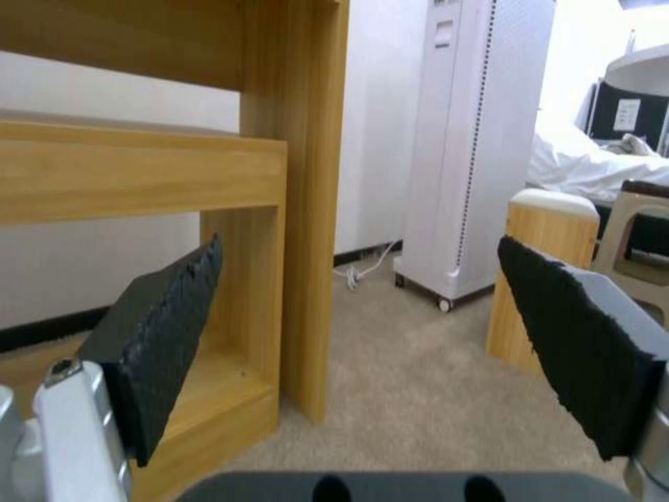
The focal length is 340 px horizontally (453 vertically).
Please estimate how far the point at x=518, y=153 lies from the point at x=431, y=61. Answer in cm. 47.6 centimeters.
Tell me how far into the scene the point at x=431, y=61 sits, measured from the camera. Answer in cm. 127.5 centimeters.
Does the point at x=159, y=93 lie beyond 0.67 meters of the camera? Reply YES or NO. YES.
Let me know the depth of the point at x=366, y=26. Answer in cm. 155.0 centimeters.
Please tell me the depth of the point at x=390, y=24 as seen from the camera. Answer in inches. 65.0 inches.
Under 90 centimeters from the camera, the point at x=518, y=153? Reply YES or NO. NO.
